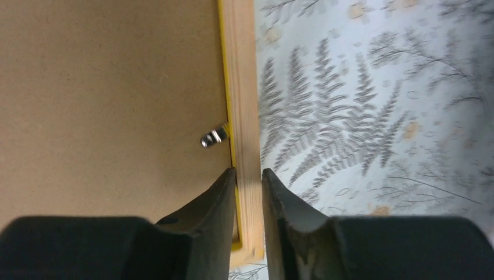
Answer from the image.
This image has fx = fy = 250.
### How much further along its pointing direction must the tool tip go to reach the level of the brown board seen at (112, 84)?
0.9 inches

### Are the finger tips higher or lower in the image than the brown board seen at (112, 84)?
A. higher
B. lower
B.

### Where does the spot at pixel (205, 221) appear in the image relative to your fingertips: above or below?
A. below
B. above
A.

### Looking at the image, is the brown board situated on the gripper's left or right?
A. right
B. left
B.

